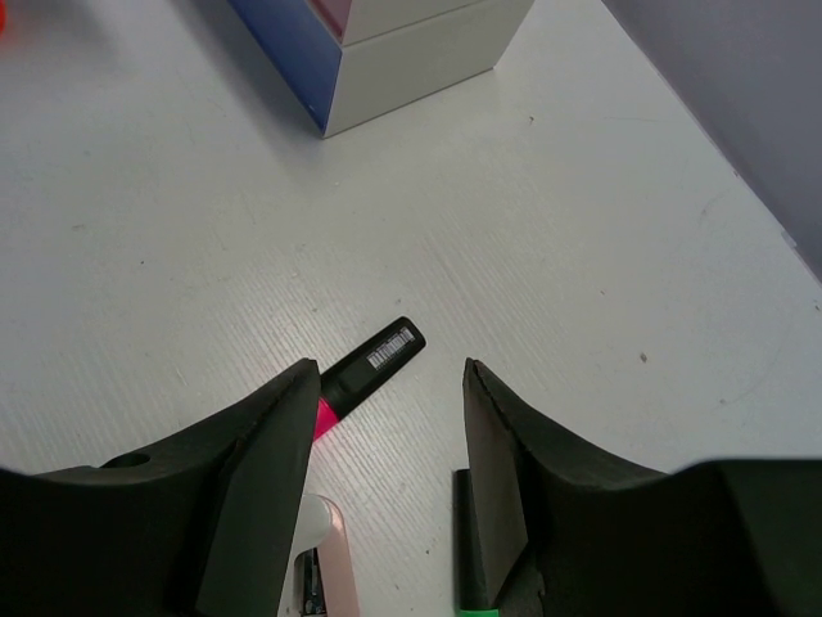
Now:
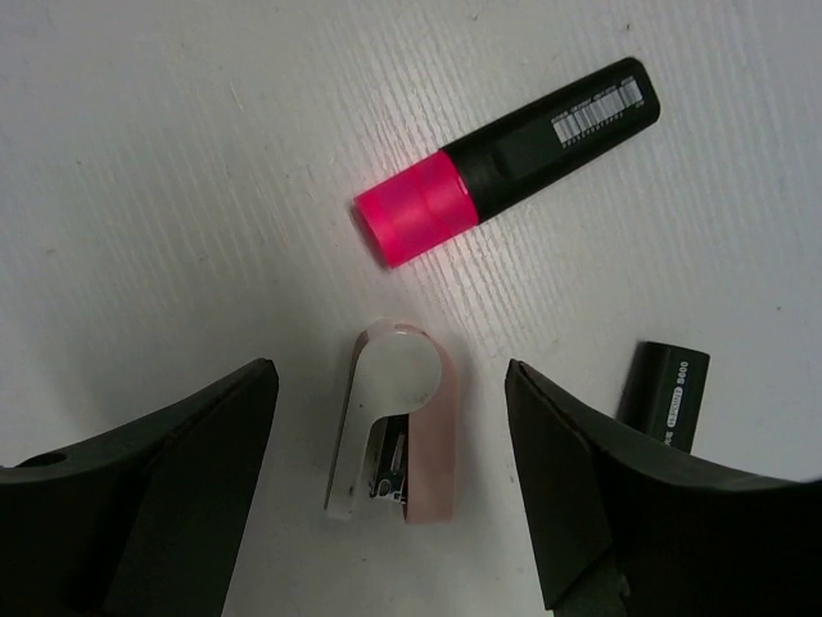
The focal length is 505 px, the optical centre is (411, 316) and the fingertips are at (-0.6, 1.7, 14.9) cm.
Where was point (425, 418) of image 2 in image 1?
[328, 550]
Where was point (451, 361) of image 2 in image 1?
[339, 510]
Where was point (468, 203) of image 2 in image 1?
[329, 411]
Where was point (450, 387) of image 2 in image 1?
[341, 528]
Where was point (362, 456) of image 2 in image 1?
[291, 590]
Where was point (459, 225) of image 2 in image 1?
[327, 425]
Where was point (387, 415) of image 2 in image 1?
[303, 551]
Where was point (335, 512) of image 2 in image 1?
out of view
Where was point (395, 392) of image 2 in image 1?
[308, 532]
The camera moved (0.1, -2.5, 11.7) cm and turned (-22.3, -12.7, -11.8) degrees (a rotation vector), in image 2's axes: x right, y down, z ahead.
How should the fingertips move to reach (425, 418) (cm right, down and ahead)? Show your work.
Same point in image 1: (328, 550)
Lens distortion: small
Corrected for the turn = (328, 550) rotated by (22.3, 12.7, 11.8) degrees = (421, 329)
Disparity in y = 329 - 418 = -89 px
Pixels from centre = 329 - 316 = 13 px
Depth = (focal length * move down - pixels from centre * move ahead) / disparity = (505 * (-2.5) - 13 * 11.7) / (-89) = (-1262.5 - 152.1) / (-89) = -1414.6 / (-89) = 15.9 cm
Right of the camera = (x - centre x) * depth / focal length = (425 - 411) * 15.9 / 505 = 0.4 cm
Down from the camera = (y - centre y) * depth / focal length = (418 - 316) * 15.9 / 505 = 3.2 cm
From the fingertips = (right, down, depth) - fingertips = (0.4, 3.2, 15.9) - (-0.6, 1.7, 14.9) = (1.0, 1.5, 1.0) cm
Between the fingers? maybe
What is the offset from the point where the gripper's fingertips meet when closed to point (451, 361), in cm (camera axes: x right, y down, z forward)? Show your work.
Same point in image 1: (339, 510)
Lens distortion: small
Corrected for the turn = (339, 510) rotated by (22.3, 12.7, 11.8) degrees = (437, 298)
Disparity in y = 298 - 361 = -63 px
Pixels from centre = 298 - 316 = -18 px
Depth = (focal length * move down - pixels from centre * move ahead) / disparity = (505 * (-2.5) - (-18) * 11.7) / (-63) = (-1262.5 - (-210.6)) / (-63) = -1051.9 / (-63) = 16.7 cm
Right of the camera = (x - centre x) * depth / focal length = (451 - 411) * 16.7 / 505 = 1.3 cm
Down from the camera = (y - centre y) * depth / focal length = (361 - 316) * 16.7 / 505 = 1.5 cm
From the fingertips = (right, down, depth) - fingertips = (1.3, 1.5, 16.7) - (-0.6, 1.7, 14.9) = (1.9, -0.2, 1.8) cm
Between the fingers? maybe
